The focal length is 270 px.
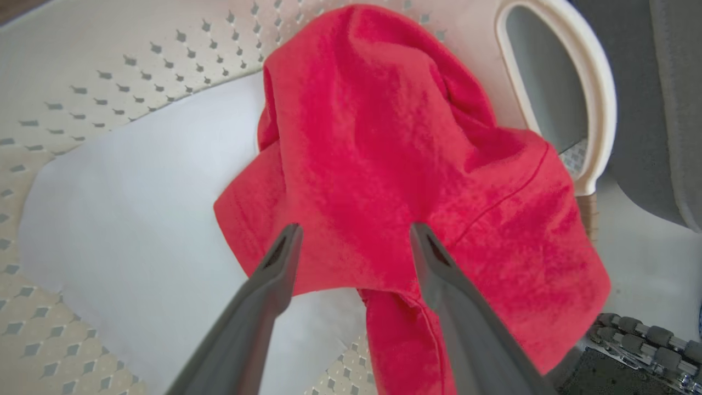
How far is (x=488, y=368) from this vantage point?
58 millimetres

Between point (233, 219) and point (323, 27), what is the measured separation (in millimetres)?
127

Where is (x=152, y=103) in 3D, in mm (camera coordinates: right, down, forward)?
(-115, -62, 149)

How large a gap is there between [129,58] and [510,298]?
8.47 inches

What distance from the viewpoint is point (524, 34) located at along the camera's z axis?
31.0cm

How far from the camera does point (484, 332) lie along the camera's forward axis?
0.207ft

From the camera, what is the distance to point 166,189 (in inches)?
6.17

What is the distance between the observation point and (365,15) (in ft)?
0.473

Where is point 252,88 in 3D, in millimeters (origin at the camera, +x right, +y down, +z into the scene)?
(-66, -81, 174)

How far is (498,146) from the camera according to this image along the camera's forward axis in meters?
0.137

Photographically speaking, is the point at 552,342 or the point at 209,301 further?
the point at 209,301

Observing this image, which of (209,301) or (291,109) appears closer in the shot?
(291,109)

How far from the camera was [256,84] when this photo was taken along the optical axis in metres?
0.176

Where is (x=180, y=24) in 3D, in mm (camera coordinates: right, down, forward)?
(-81, -87, 121)

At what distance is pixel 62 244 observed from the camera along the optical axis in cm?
13.7

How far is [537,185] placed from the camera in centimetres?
12.7

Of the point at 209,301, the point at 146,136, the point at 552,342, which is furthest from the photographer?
the point at 209,301

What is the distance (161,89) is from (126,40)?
0.123ft

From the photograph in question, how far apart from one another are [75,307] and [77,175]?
3.03 inches

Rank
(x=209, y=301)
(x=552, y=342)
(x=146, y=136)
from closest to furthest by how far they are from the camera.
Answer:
1. (x=552, y=342)
2. (x=146, y=136)
3. (x=209, y=301)

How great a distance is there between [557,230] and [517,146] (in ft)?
0.150

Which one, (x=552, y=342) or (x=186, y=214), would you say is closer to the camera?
(x=552, y=342)

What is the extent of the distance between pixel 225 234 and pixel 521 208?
0.172 m
